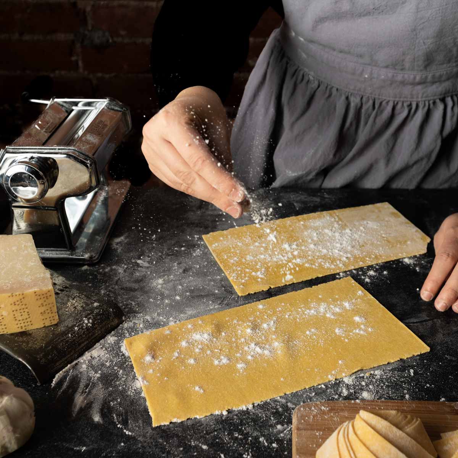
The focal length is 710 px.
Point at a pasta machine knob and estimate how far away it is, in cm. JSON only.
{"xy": [30, 178], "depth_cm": 71.7}
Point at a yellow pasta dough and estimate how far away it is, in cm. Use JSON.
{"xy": [265, 350], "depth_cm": 68.4}
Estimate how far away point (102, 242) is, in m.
0.81
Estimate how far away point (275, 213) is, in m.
0.90
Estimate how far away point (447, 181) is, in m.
0.97
